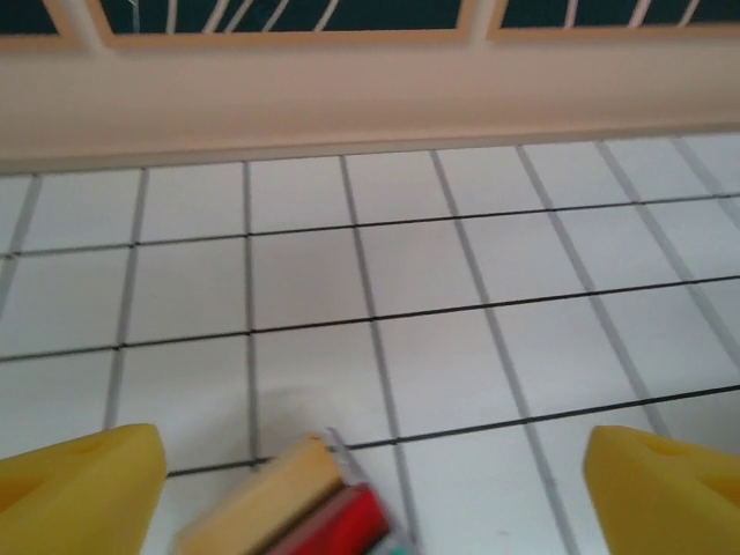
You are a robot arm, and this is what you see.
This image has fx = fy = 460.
Which one is deeper in the image, the point at (42, 428) or the point at (589, 124)? Tell me briefly.
=> The point at (589, 124).
How far apart are the point at (333, 424) and the point at (378, 538) in real space, point to point? Answer in mm. Tell me briefly.
=> Straight line: 94 mm.
What's the depth to the point at (545, 496)? Answer in mm. Answer in a sentence.
=> I'd estimate 311 mm.
Need to know how much deeper the point at (333, 424) is than the point at (378, 538). Answer in mm. Tell me briefly.
=> Something like 81 mm.
If I'm looking through this camera, how far away is the point at (435, 319)? Answer in mm. Answer in a sentence.
=> I'd say 383 mm.
How far away from the viewer does the point at (53, 161) sit? Answer in mm. Answer in a sentence.
=> I'd estimate 455 mm.
How far would I have to move to get from the point at (42, 428) to the point at (435, 319) in a straight line? Answer in mm. Tell me briefly.
=> Close to 299 mm.
